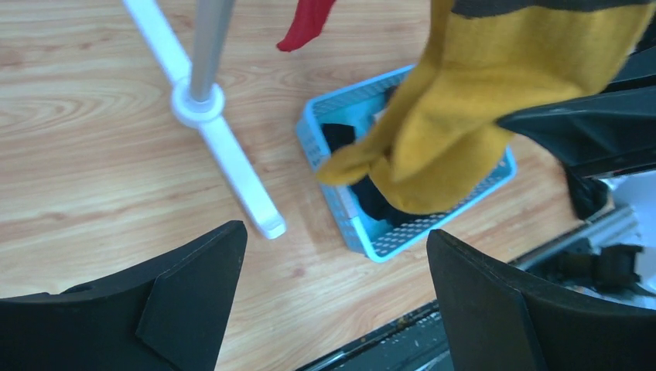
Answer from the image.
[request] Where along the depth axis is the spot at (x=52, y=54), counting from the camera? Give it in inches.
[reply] 14.0 in
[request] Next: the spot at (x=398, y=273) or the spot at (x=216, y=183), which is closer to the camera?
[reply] the spot at (x=216, y=183)
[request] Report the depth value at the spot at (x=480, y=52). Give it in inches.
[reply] 6.7 in
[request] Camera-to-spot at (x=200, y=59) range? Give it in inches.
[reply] 11.2 in
